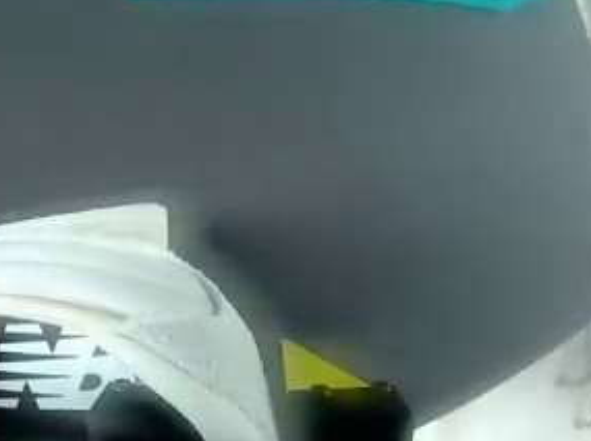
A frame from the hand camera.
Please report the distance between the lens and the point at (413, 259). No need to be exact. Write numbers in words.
Fourteen inches

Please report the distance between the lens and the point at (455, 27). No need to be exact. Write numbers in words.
Fifteen inches

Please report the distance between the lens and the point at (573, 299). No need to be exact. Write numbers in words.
Seventeen inches

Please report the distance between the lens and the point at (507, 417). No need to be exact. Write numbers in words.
Fifty-seven inches

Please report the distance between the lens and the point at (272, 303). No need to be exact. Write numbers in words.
Twelve inches

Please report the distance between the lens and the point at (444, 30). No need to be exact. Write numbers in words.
Fifteen inches

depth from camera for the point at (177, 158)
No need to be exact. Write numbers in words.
Eleven inches

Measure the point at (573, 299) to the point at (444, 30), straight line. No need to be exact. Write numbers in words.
Thirteen inches

